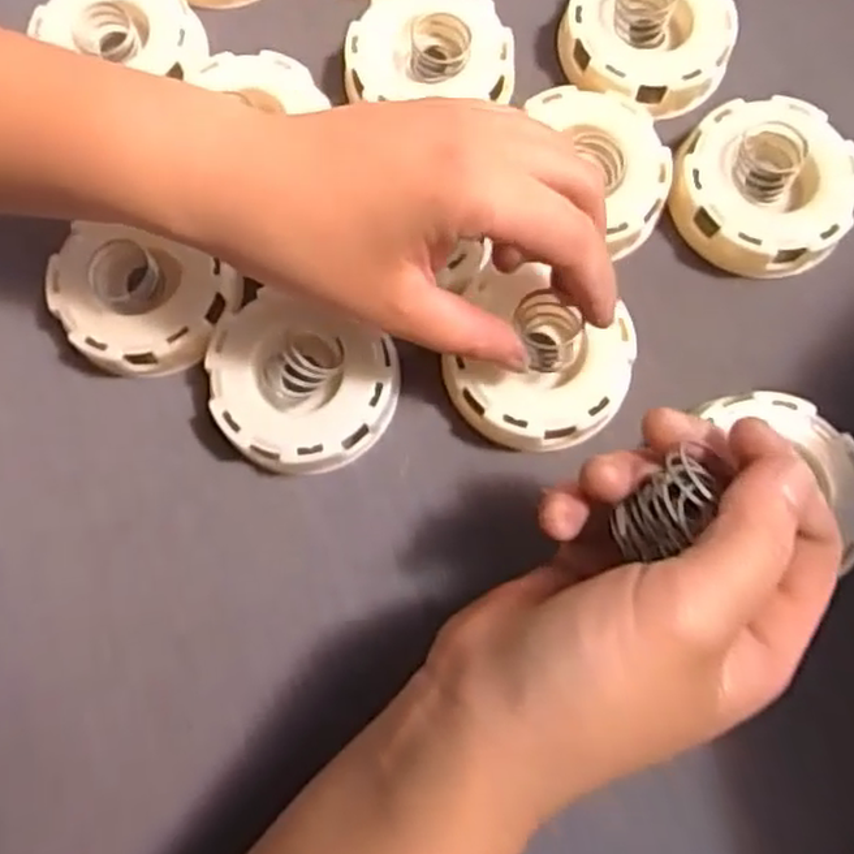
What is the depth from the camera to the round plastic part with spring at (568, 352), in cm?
30.2
